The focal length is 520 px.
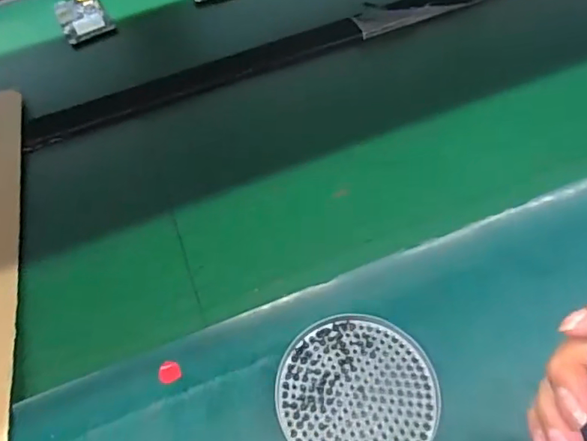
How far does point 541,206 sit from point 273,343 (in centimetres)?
25.6

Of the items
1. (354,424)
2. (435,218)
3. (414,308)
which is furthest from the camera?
(435,218)

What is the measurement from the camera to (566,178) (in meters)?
0.50

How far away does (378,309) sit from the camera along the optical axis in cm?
42.0

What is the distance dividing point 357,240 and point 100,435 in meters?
0.27

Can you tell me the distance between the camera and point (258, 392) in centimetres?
39.6

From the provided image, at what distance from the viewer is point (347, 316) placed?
416mm

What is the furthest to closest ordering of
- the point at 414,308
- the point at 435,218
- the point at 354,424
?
the point at 435,218
the point at 414,308
the point at 354,424

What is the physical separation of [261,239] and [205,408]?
0.16 meters

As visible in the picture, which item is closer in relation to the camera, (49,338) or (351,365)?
(351,365)

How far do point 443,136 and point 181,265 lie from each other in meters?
0.30

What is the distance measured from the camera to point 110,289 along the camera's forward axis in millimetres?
470

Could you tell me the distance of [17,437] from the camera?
0.40 meters

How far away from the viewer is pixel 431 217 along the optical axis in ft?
1.67

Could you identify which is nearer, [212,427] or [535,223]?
[212,427]

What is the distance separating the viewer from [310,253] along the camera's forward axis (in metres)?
0.49

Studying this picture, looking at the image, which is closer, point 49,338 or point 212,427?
point 212,427

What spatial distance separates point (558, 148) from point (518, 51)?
6.59 inches

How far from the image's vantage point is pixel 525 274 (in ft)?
1.45

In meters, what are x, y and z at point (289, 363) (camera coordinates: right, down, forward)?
(-0.003, 0.107, 0.400)

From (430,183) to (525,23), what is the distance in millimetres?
257

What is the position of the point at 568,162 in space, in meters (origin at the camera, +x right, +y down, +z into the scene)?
(0.264, -0.057, 0.502)

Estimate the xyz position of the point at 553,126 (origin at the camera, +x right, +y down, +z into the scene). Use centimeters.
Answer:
(26.0, -9.5, 52.1)
